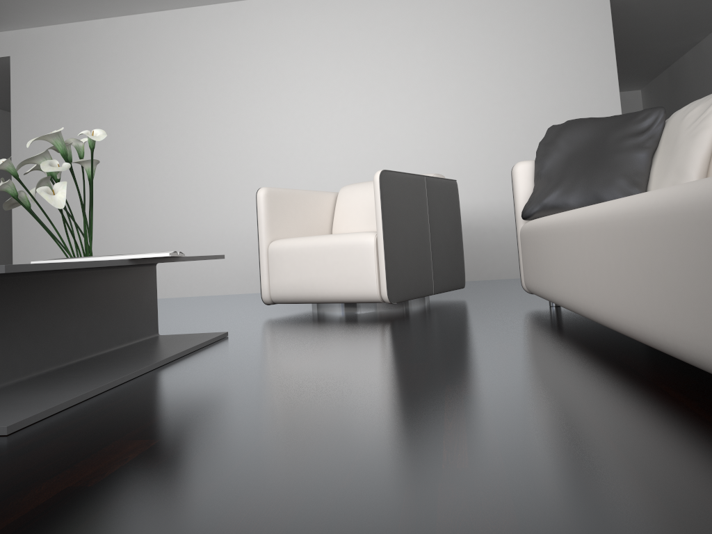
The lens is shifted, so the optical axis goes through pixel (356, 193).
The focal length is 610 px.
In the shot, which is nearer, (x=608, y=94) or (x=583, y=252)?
(x=583, y=252)

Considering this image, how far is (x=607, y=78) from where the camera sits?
4757mm

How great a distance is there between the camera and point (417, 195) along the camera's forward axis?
3046 mm

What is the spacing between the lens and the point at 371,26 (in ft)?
16.7

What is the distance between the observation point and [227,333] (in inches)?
93.1

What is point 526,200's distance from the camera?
9.14ft

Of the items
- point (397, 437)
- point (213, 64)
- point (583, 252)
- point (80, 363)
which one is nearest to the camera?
point (397, 437)

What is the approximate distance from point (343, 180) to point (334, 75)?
88 centimetres

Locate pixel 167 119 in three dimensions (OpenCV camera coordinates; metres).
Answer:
(-1.63, -0.64, 5.29)

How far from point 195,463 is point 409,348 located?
3.27 feet

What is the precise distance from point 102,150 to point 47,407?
446cm

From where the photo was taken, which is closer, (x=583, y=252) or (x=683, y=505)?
(x=683, y=505)

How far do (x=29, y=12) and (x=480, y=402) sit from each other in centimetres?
544

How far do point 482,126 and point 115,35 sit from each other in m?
3.31

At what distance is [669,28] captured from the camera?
602 centimetres

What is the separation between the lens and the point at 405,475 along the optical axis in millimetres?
807

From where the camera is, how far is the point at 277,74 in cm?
517

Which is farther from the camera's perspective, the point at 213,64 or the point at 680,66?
the point at 680,66

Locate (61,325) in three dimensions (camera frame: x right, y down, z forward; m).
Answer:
(-0.86, 0.38, 1.79)

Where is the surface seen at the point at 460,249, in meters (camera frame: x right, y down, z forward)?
(0.58, 0.31, 3.41)

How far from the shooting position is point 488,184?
15.8ft

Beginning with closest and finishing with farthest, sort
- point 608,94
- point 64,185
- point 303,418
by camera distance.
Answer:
point 303,418, point 64,185, point 608,94

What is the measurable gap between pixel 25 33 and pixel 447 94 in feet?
12.7
